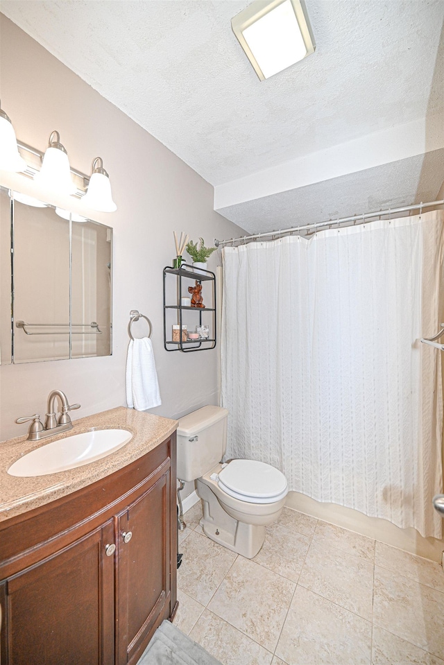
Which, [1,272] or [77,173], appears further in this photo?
[77,173]

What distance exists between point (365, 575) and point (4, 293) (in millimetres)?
2224

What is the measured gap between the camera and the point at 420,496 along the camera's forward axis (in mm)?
1526

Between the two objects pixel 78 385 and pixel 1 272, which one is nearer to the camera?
pixel 1 272

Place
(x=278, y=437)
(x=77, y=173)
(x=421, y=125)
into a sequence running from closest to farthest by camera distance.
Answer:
1. (x=77, y=173)
2. (x=421, y=125)
3. (x=278, y=437)

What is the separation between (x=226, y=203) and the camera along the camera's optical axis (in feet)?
6.83

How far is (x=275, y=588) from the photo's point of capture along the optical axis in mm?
1356

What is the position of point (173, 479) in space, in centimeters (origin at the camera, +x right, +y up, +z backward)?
(-22, -66, -117)

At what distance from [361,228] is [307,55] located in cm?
92

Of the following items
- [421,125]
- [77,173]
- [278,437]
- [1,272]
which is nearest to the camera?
[1,272]

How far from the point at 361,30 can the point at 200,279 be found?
1366 millimetres

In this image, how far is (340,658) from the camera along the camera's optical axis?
1067 mm

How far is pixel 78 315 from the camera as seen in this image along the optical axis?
3.89 feet

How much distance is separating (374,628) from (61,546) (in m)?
1.44

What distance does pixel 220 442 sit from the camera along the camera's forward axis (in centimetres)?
180

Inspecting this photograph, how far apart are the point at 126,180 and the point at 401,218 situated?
160 cm

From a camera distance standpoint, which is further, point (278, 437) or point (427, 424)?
point (278, 437)

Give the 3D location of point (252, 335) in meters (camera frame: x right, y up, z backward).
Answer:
(0.24, -0.02, -2.07)

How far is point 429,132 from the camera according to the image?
54.9 inches

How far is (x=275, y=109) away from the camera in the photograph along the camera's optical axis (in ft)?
4.56

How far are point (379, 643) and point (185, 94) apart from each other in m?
2.69

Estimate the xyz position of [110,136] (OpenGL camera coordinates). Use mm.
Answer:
(-572, 1009, -1333)

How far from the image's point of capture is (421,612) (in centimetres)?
124
